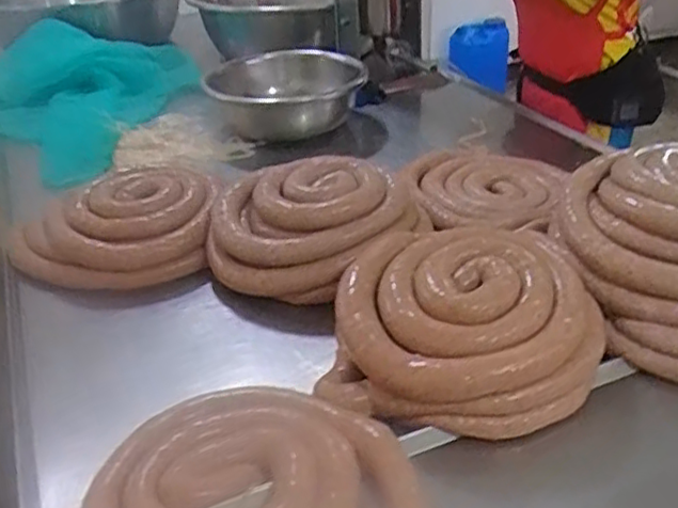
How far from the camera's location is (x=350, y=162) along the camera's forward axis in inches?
39.13

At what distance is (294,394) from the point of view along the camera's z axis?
74.4cm

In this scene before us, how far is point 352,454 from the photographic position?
26.18 inches

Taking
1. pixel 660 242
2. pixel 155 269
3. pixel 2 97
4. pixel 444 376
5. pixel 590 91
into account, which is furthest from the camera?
pixel 2 97

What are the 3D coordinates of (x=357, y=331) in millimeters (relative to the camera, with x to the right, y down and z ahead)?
(19, 82, 738)

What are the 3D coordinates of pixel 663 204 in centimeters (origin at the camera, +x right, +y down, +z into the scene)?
(37.5, -5.7, 80.7)

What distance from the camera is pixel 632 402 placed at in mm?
745

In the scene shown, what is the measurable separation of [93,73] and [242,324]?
3.247ft

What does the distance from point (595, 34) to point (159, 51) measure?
0.996 metres

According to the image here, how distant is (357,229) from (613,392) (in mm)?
374

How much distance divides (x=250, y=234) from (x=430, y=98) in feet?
2.818

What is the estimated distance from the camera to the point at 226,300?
0.963m

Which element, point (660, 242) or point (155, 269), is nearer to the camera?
point (660, 242)

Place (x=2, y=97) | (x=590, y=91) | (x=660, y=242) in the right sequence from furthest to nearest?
(x=2, y=97)
(x=590, y=91)
(x=660, y=242)

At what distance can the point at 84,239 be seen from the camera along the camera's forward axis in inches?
39.53

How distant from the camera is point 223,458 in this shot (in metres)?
0.667

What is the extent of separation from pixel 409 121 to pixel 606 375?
38.36 inches

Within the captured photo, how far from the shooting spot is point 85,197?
104.8 centimetres

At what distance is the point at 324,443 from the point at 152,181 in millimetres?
552

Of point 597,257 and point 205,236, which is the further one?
point 205,236

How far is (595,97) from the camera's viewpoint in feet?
4.464

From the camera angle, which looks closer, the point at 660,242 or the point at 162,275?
the point at 660,242

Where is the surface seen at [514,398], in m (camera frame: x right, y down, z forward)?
(0.173, 0.143, 0.691)
